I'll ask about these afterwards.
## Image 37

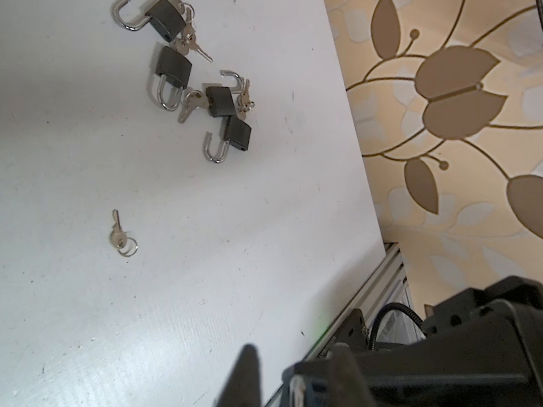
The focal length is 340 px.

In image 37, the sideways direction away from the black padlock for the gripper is right.
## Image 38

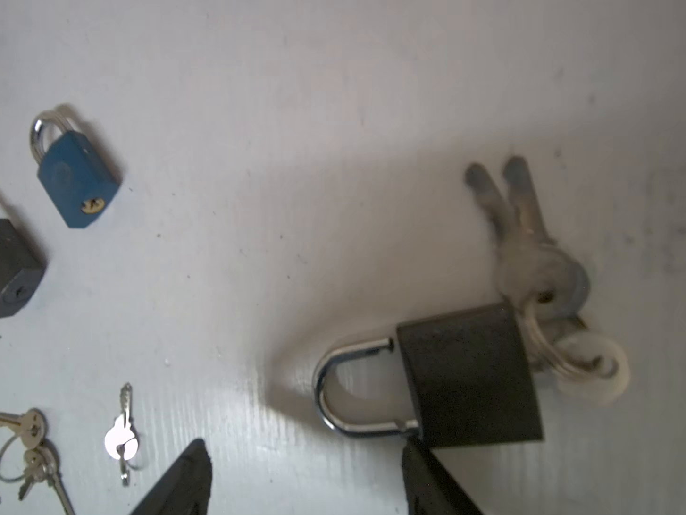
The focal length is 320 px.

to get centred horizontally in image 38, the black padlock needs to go left.
